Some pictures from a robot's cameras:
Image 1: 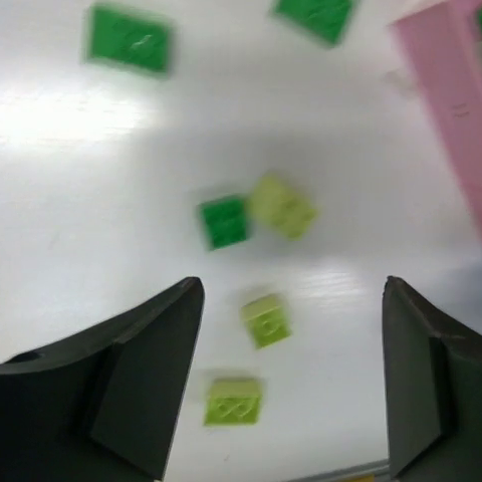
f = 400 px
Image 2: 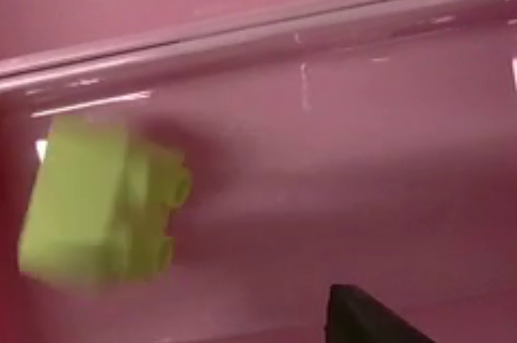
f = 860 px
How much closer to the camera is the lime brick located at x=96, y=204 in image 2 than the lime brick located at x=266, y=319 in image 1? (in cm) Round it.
13 centimetres
